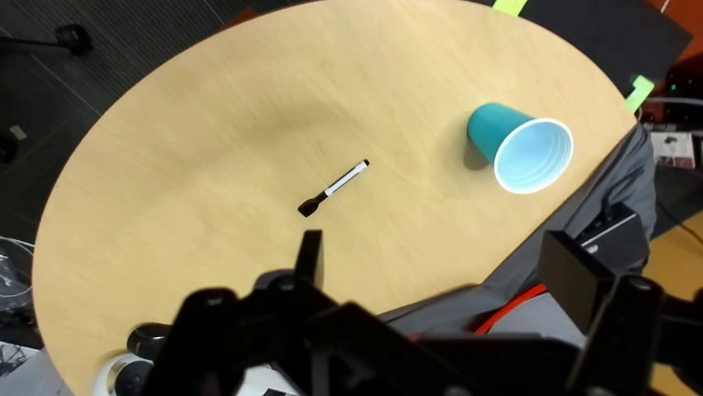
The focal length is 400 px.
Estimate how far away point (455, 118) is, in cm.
56.1
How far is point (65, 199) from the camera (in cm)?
50.9
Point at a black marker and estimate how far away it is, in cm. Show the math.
Pixel: (344, 180)
Edge pixels: (301, 213), (369, 162)
Span in the image = √((369 − 301)² + (213 − 162)²) = 85 px
Real span ≈ 12.3 cm
Distance from the camera = focal length × real span ÷ span in the image = 400 × 12.3 ÷ 85 = 57.9 cm
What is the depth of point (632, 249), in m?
0.712
